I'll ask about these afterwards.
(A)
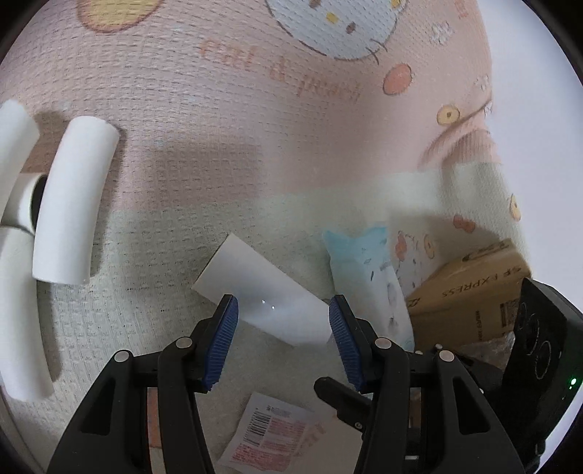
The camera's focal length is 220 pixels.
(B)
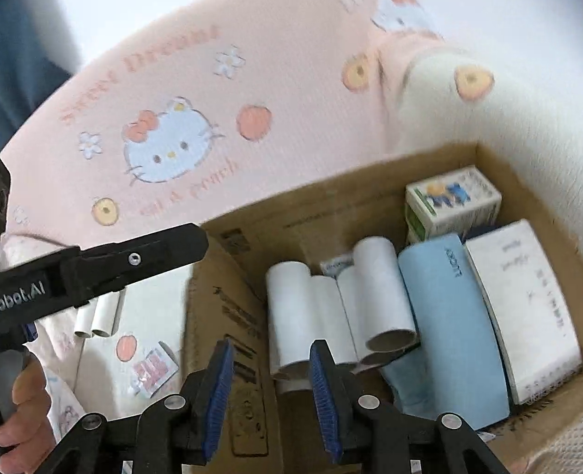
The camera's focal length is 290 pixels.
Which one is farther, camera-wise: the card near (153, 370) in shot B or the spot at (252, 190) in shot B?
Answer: The spot at (252, 190) in shot B is the more distant one.
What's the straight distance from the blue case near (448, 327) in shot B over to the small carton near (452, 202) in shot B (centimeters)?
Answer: It's about 10.0 centimeters.
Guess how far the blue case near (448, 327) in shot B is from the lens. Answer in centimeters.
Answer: About 17.6 centimeters.
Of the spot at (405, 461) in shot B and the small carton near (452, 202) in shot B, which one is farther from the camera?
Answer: Looks like the small carton near (452, 202) in shot B.
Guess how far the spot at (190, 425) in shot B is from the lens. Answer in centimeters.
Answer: Estimated at 6.2 centimeters.
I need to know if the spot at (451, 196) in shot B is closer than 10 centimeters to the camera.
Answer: No.
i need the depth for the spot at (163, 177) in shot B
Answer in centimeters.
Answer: It's about 50.6 centimeters away.
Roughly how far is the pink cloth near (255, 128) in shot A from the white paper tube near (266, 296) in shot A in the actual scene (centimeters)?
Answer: Close to 15.1 centimeters.
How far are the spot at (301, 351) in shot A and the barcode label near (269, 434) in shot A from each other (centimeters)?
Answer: Somewhere around 8.1 centimeters.
